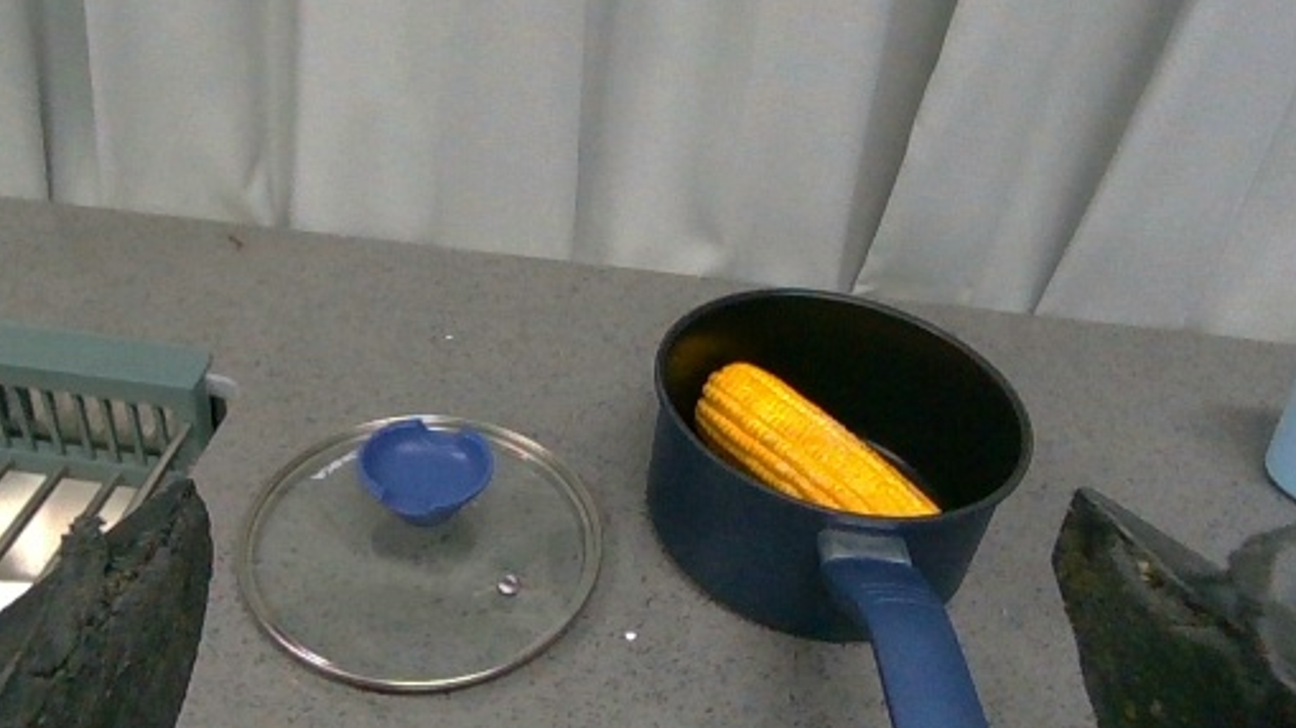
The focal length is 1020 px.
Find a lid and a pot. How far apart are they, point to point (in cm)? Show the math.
Lid: pixel (434, 599), depth: about 45.6 cm
Pot: pixel (823, 574), depth: about 38.9 cm
Gap across the image: about 15.8 cm
Depth gap = 45.6 - 38.9 = 6.7 cm
Total distance = sqrt(gap across the image^2 + depth gap^2) = sqrt(15.8^2 + 6.7^2) = 17.2 cm
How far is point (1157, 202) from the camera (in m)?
0.629
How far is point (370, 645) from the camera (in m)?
0.433
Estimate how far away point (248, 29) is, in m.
0.664
